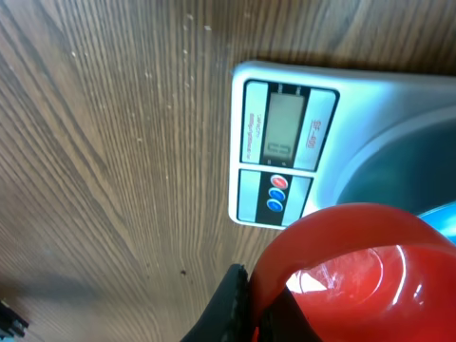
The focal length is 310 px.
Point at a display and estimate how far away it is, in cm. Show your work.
Pixel: (286, 107)
Opposite edges: (267, 126), (298, 131)
Apparent span = sqrt((298 - 267)^2 + (131 - 126)^2) = 31 px
True span ≈ 2.0 cm
Distance from the camera = focal length * true span / apparent span = 310 * 2.0 / 31 = 20.0 cm
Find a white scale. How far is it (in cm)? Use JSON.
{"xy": [317, 118], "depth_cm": 19.1}
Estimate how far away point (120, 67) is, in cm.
18.5
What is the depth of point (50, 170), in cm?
24.6
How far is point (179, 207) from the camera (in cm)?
28.6
